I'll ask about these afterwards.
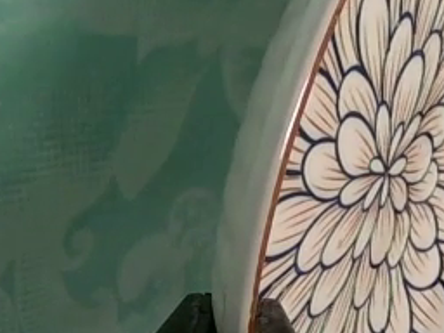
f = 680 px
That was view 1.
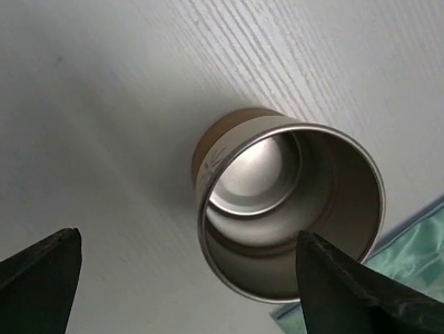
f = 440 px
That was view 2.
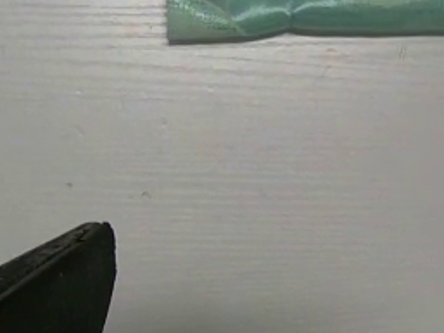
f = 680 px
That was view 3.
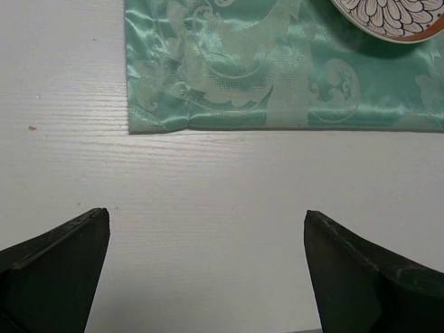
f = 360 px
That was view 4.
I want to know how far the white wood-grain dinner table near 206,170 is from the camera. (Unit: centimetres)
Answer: ~35.6 cm
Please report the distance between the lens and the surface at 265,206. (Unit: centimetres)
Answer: ~36.9 cm
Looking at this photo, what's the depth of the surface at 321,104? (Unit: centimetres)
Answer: ~38.2 cm
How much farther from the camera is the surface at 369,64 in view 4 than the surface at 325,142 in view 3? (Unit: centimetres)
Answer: 7.9 cm
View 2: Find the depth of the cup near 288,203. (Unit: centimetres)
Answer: ~25.3 cm
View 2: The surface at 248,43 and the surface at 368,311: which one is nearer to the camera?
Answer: the surface at 368,311
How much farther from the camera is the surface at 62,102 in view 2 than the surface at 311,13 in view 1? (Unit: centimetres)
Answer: 11.4 cm
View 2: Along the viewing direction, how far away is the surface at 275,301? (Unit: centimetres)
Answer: ~18.2 cm
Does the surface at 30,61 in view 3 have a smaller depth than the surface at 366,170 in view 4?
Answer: yes
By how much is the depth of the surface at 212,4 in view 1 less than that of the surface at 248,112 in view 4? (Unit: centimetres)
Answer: 14.3 cm
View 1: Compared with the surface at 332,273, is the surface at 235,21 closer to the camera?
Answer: no
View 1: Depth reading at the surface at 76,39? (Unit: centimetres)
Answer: ~19.1 cm
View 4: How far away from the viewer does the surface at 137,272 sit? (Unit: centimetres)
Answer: ~33.0 cm
